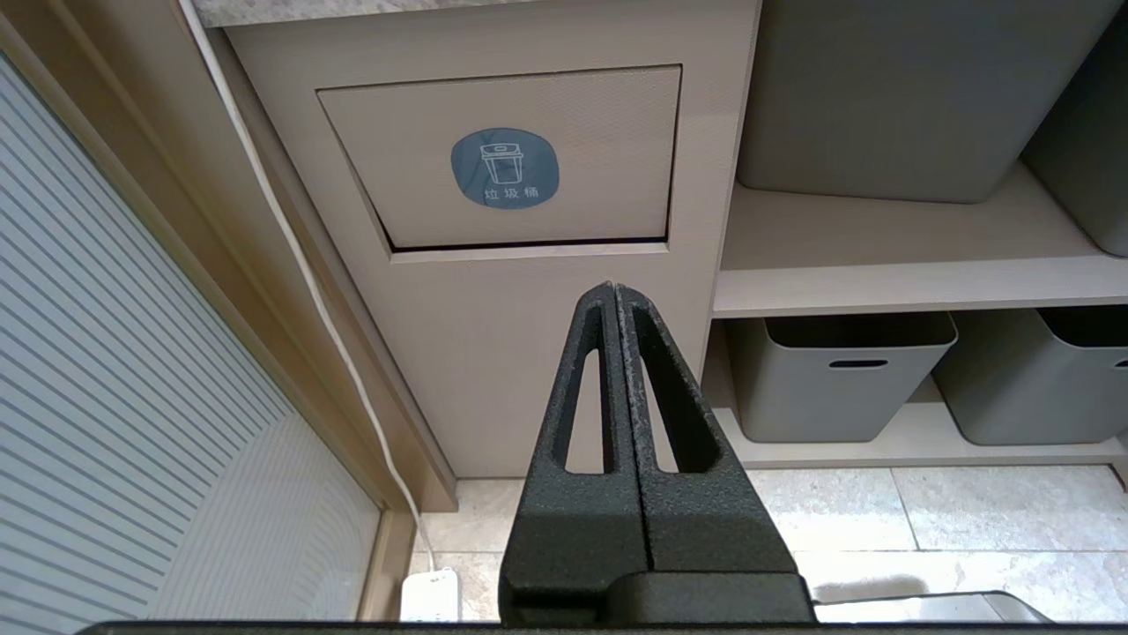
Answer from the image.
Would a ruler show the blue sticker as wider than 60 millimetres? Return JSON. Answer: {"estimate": true}
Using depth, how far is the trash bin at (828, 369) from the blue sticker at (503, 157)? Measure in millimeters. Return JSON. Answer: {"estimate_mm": 574}
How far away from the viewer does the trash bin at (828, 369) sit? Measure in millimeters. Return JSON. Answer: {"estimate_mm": 828}
